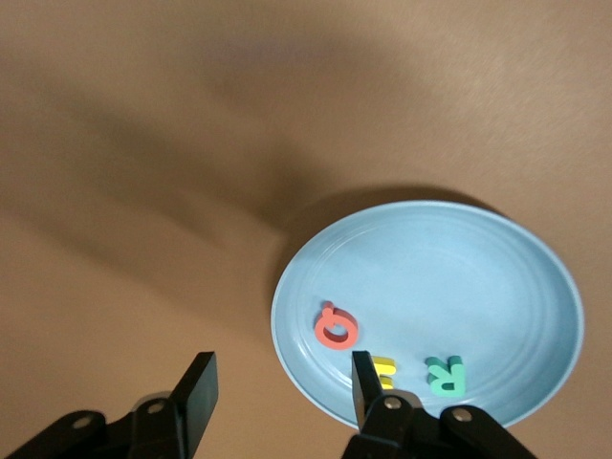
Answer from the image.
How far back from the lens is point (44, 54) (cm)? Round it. 23 cm
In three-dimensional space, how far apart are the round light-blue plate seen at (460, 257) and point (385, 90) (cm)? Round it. 11 cm
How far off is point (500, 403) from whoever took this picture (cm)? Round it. 27 cm
